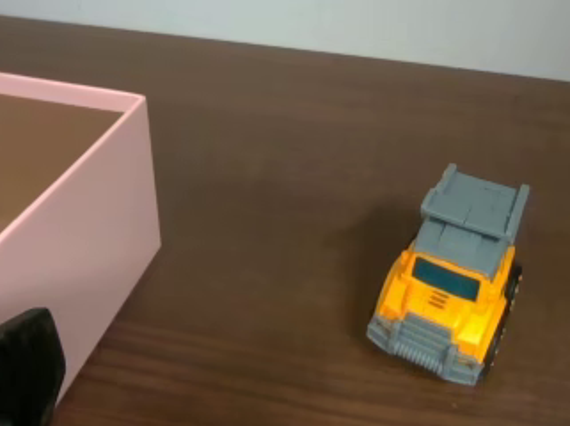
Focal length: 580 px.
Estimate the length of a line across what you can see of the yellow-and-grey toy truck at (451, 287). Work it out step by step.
Real span ~ 10.5 cm
Edges: (423, 365), (491, 183)
Span in pixels = sqrt((491 - 423)**2 + (365 - 183)**2) = 194 px
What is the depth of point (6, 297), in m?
0.207
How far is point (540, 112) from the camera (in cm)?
54.2
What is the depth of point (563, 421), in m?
0.270
